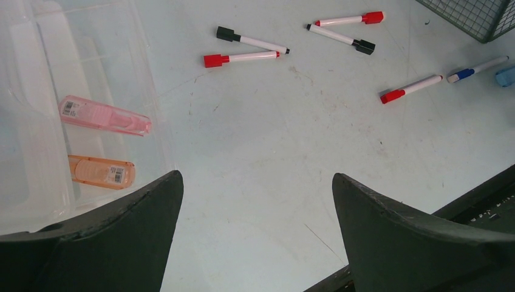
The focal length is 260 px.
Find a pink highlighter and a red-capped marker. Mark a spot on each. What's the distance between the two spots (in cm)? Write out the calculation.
Pink highlighter: at (84, 112), depth ≈ 24.3 cm
Red-capped marker: at (398, 93), depth ≈ 37.0 cm
Gap in the image plane ≈ 36.5 cm
Depth gap = 37.0 − 24.3 = 12.7 cm
Total distance = √(gap in the image plane² + depth gap²) = √(36.5² + 12.7²) = 38.6 cm
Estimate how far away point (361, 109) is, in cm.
37.4
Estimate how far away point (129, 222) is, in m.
0.089
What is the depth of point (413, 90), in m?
0.381
